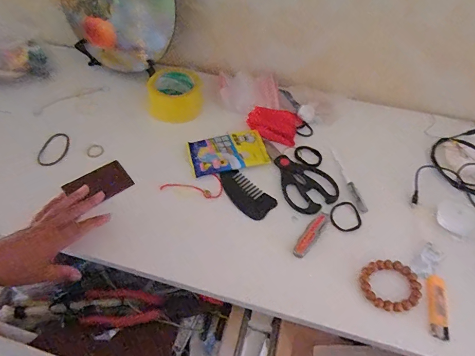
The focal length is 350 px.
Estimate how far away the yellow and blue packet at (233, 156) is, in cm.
63.9
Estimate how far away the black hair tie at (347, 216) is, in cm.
56.2
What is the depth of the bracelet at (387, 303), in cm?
47.9
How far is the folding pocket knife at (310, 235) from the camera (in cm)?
53.1
